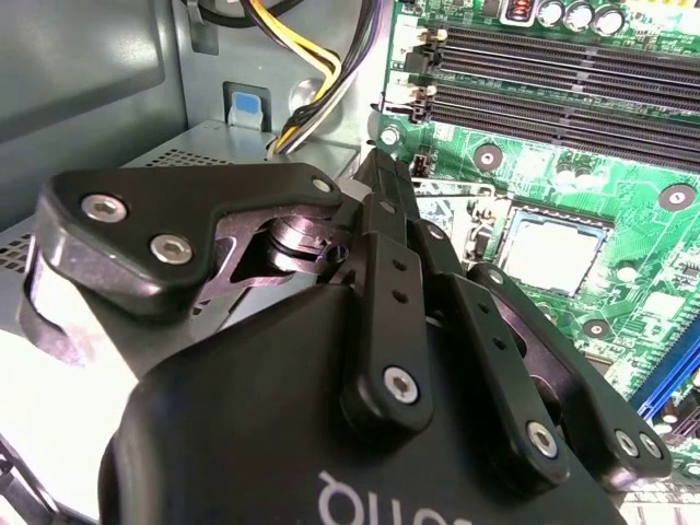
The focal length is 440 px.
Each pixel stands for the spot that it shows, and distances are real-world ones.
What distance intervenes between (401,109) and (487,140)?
0.128 feet

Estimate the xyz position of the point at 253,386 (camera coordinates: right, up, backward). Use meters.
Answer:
(-0.014, -0.019, -0.064)

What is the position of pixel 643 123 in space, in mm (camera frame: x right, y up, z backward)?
(108, 50, -156)

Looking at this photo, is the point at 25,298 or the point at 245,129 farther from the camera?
the point at 245,129

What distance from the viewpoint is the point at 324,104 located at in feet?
0.587

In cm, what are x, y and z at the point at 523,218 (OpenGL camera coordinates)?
(7.8, 1.9, -19.3)

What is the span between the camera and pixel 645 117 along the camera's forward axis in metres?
0.158

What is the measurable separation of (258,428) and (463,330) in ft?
0.169

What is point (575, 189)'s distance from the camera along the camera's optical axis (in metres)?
0.182

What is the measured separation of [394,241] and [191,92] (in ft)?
0.556

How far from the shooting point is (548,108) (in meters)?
0.163

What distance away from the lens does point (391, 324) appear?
8.0 cm

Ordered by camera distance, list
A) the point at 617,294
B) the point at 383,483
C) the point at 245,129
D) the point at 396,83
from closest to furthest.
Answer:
the point at 383,483, the point at 396,83, the point at 617,294, the point at 245,129

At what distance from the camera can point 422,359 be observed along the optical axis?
7.6cm

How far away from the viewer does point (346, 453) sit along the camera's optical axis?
0.062m

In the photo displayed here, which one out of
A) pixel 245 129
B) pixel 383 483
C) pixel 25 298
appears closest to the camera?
pixel 383 483

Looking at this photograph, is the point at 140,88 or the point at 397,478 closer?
the point at 397,478

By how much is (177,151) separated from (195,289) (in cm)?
14.4

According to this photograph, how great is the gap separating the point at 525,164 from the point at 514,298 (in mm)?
83

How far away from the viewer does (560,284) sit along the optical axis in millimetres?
203

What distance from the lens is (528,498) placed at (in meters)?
0.069

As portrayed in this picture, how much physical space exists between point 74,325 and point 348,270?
0.058 metres

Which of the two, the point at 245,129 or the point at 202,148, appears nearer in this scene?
the point at 202,148
